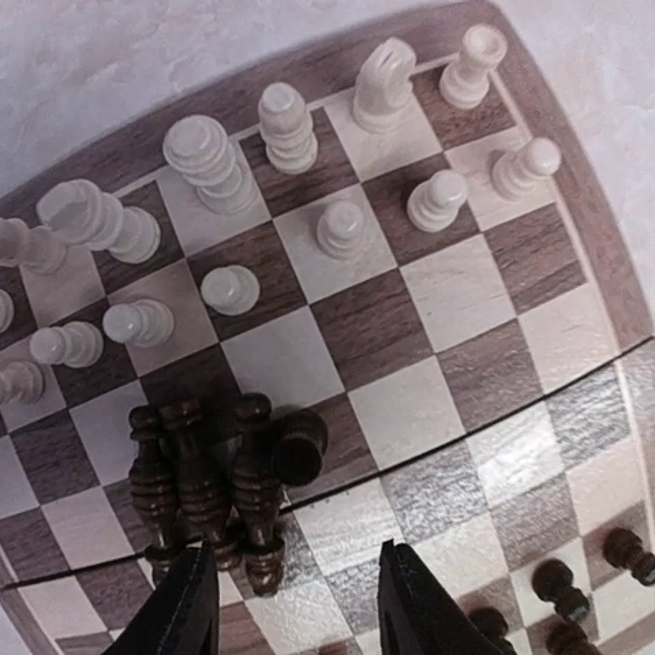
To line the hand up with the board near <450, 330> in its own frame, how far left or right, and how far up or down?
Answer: right: 50 millimeters / up: 21 millimeters
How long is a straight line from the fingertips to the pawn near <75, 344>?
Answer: approx 96 millimeters
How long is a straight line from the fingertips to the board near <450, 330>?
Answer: approx 88 millimeters
